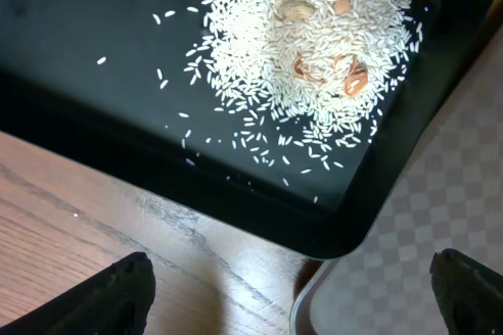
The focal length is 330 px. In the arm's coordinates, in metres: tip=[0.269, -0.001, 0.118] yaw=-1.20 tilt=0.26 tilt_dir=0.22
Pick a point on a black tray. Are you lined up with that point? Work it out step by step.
Black tray: pixel (66, 16)
Where the gripper would land: (281, 166)
Offset right in the picture ≈ -0.128 m
Offset up in the picture ≈ 0.092 m
Picture right, in the arm's axes = (cos(yaw), sin(yaw)) = (cos(-1.20), sin(-1.20)) = (0.362, -0.932)
Picture up, in the arm's axes = (-sin(yaw), cos(yaw)) = (0.932, 0.362)
Move = offset right × picture right + offset up × picture up = -0.128 × (0.362, -0.932) + 0.092 × (0.932, 0.362) = (0.039, 0.153) m
Target = tip + move = (0.269, -0.001) + (0.039, 0.153) = (0.308, 0.152) m
Length of the move = √(0.039² + 0.153²) = 0.158 m
Lined up (within 0.02 m)? 0.158 ≥ 0.02, so no
